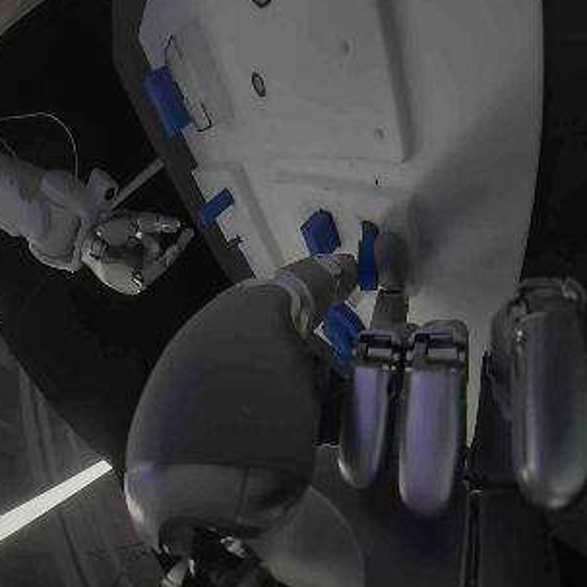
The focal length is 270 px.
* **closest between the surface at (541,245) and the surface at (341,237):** surface at (541,245)
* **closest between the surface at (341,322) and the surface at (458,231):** surface at (458,231)
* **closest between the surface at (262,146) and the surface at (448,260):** surface at (448,260)
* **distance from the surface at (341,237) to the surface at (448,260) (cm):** 6.9
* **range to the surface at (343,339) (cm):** 24.3
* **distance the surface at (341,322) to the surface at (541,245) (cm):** 18.0
